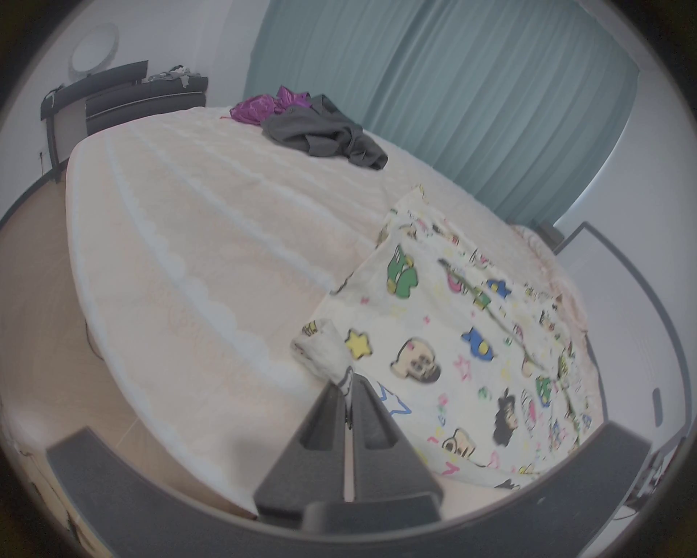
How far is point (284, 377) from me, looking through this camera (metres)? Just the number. 0.098
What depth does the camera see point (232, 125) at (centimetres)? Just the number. 34.5
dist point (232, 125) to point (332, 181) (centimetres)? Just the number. 35.2
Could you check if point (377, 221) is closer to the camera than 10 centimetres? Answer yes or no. no
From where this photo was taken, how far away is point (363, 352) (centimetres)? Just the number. 12.2
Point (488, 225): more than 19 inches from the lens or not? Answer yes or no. yes
